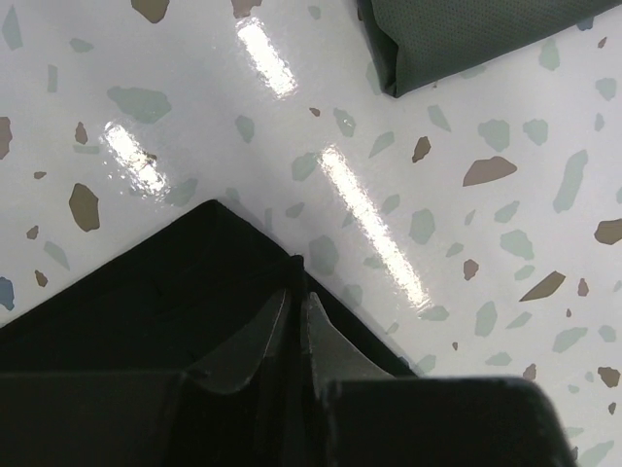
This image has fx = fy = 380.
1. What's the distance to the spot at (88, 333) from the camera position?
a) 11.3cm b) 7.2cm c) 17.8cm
c)
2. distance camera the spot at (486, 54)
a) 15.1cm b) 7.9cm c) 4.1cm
a)
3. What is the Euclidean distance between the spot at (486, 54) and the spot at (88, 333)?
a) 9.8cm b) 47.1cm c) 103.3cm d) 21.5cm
d)
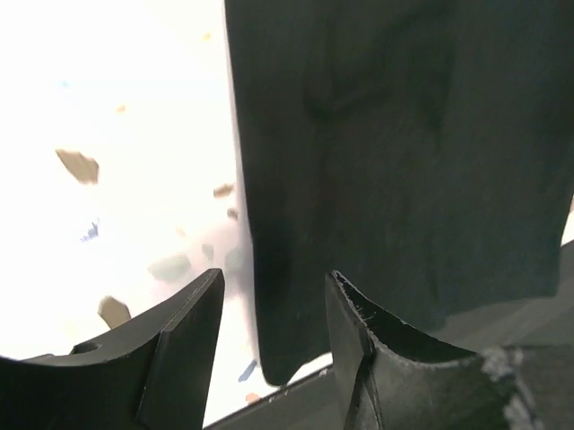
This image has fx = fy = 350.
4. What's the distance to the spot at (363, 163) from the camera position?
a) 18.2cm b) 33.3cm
a)
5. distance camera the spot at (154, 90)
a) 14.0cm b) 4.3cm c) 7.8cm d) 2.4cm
a)
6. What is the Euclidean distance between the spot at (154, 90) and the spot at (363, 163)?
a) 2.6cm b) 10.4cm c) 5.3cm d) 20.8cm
b)
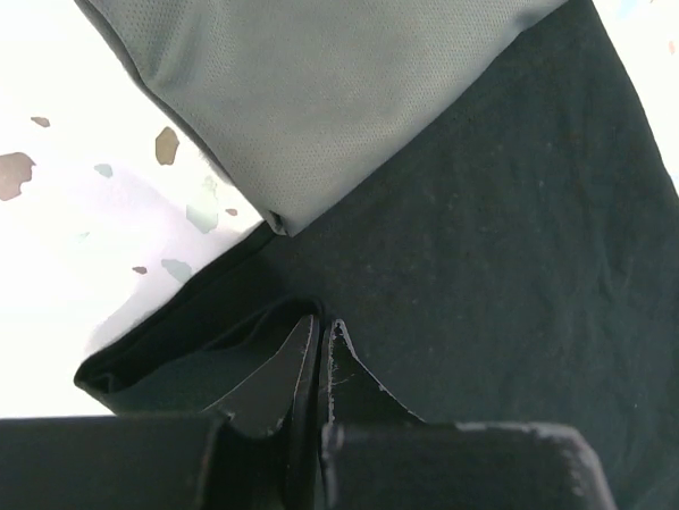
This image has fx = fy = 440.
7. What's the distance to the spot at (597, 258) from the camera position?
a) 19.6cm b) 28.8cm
b)
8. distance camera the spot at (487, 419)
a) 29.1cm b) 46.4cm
a)
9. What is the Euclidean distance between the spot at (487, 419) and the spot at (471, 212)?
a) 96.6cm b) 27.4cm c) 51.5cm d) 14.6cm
d)
